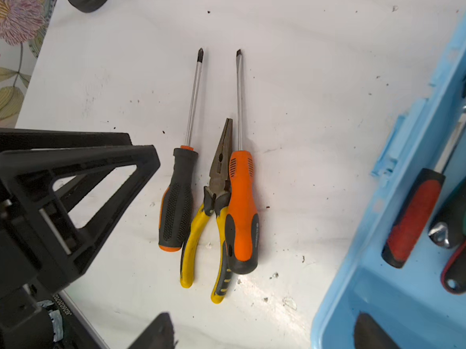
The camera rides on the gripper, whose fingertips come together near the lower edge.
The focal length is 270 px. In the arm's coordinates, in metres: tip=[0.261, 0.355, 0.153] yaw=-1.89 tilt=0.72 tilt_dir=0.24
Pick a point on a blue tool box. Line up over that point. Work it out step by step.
Blue tool box: pixel (426, 325)
Going straight down, the gripper lands at: (329, 264)
Error right in the picture ≈ 0.066 m
Error up in the picture ≈ -0.035 m
Picture right, in the arm's axes = (cos(yaw), sin(yaw)) = (cos(-1.89), sin(-1.89)) = (-0.314, -0.949)
Picture up, in the arm's axes = (-sin(yaw), cos(yaw)) = (0.949, -0.314)
Move = error right × picture right + error up × picture up = 0.066 × (-0.314, -0.949) + (-0.035) × (0.949, -0.314) = (-0.054, -0.052) m
Target = tip + move = (0.261, 0.355) + (-0.054, -0.052) = (0.207, 0.303) m
Length of the move = √((-0.054)² + (-0.052)²) = 0.075 m
Lined up to begin with (within 0.02 m)? 0.075 ≥ 0.02, so no
